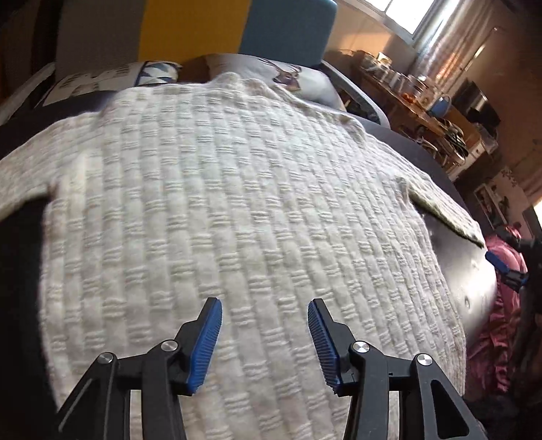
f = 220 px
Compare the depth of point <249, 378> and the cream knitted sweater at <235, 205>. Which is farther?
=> It would be the cream knitted sweater at <235, 205>.
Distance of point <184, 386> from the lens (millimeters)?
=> Approximately 56 mm.
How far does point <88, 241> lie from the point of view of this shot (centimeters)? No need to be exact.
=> 13 cm.
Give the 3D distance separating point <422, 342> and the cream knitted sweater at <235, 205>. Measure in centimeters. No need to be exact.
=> It's about 24 cm.
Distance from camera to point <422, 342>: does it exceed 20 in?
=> nope
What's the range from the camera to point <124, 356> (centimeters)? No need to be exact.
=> It's roughly 10 cm from the lens.
